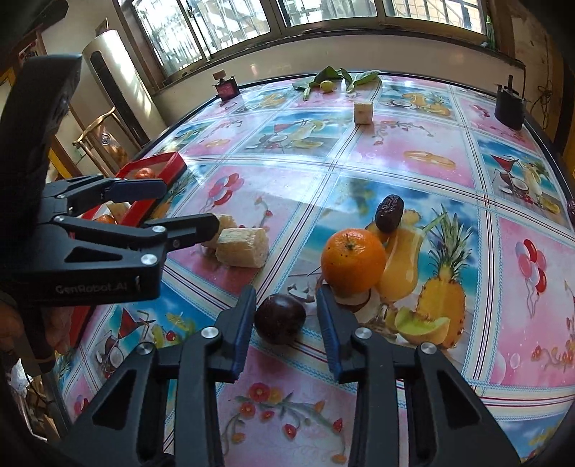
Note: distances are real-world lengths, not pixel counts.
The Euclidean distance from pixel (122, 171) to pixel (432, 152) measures 499 mm.
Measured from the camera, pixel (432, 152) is 172 mm away.
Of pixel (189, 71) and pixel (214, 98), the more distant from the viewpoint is pixel (189, 71).
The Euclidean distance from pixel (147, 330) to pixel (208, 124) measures 399 mm.
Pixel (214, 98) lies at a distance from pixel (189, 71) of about 1307 mm.
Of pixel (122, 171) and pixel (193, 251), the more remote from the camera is pixel (122, 171).
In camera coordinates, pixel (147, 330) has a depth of 141 mm.
